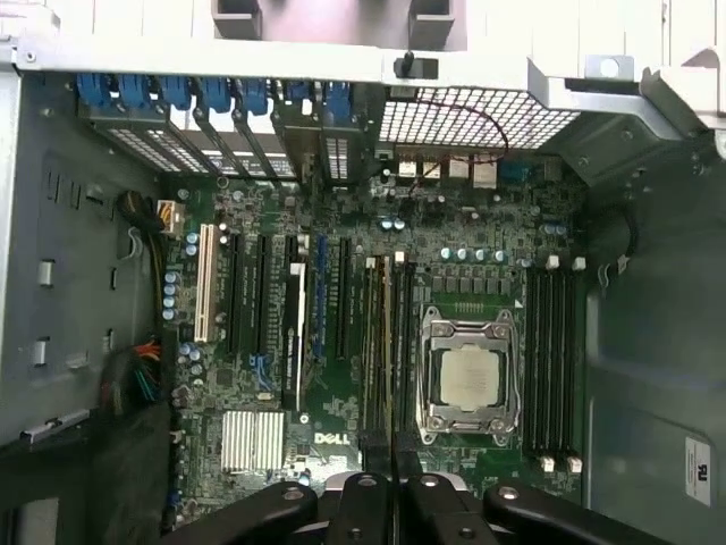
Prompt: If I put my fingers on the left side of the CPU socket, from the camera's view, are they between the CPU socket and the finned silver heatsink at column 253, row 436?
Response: Yes.

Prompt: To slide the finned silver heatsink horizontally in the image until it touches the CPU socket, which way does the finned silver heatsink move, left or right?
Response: Right.

